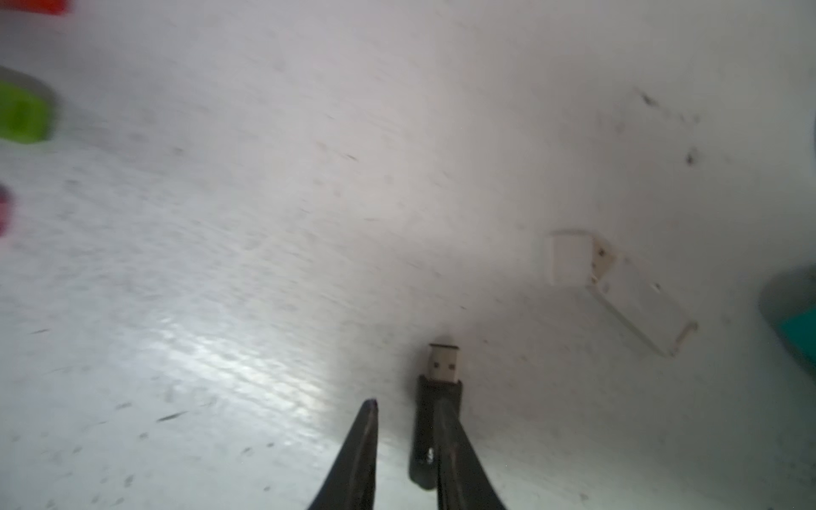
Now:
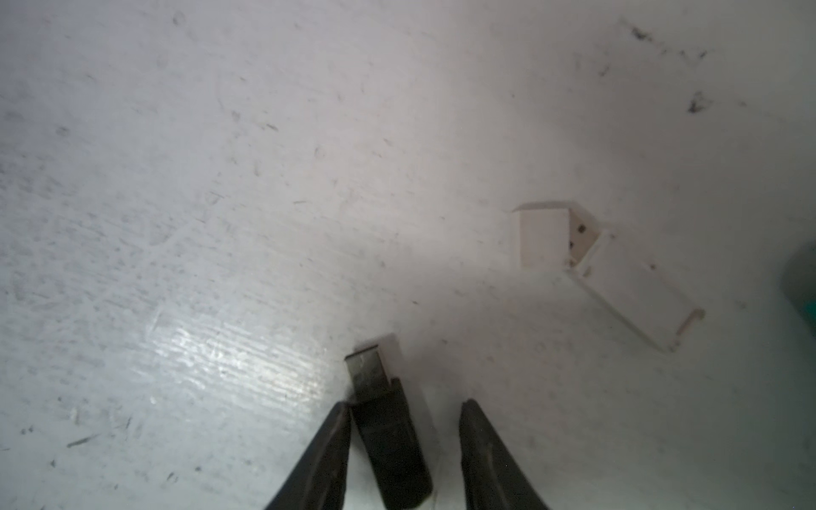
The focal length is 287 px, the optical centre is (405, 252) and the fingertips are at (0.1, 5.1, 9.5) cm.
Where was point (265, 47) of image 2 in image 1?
[350, 93]
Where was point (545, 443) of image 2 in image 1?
[566, 431]
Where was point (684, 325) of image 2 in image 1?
[681, 334]
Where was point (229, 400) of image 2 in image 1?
[301, 386]
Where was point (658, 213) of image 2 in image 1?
[661, 243]
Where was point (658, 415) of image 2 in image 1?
[658, 410]
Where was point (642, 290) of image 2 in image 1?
[649, 305]
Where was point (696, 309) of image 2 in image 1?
[691, 322]
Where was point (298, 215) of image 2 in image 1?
[369, 230]
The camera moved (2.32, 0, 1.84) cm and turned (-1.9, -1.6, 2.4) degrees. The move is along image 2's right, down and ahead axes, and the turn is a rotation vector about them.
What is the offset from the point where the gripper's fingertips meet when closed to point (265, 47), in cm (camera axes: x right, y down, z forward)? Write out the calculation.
Match in image 1: (350, 93)
Lens distortion: small
With the camera's turn undone = (350, 93) rotated by (1.9, 1.6, -2.4) degrees = (350, 84)
Disparity in x = 350 − 265 = 85 px
Pixels from centre = 350 − 405 = -55 px
Depth = (focal length × move right − pixels from centre × move ahead) ÷ disparity = (287 × 2.32 − (-55) × 1.84) ÷ 85 = (665.84 − (-101.2)) ÷ 85 = 767.04 ÷ 85 = 9.0 cm
Right of the camera ≈ -4.4 cm
Down from the camera ≈ -6.0 cm
From the fingertips = (right, down, depth) − fingertips = (-4.4, -6.0, 9.0) − (0.1, 5.1, 9.5) = (-4.5, -11.1, -0.5) cm
Would closing now pinch that exact spot? no
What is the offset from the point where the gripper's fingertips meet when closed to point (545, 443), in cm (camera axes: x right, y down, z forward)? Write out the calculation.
Match in image 1: (566, 431)
Lens distortion: small
With the camera's turn undone = (566, 431) rotated by (1.9, 1.6, -2.4) degrees = (581, 414)
Disparity in x = 581 − 545 = 36 px
Pixels from centre = 581 − 405 = 176 px
Depth = (focal length × move right − pixels from centre × move ahead) ÷ disparity = (287 × 2.32 − 176 × 1.84) ÷ 36 = (665.84 − 323.84) ÷ 36 = 342 ÷ 36 = 9.5 cm
Right of the camera ≈ 4.7 cm
Down from the camera ≈ 5.9 cm
From the fingertips = (right, down, depth) − fingertips = (4.7, 5.9, 9.5) − (0.1, 5.1, 9.5) = (4.6, 0.8, 0.0) cm
Would closing now pinch that exact spot? maybe
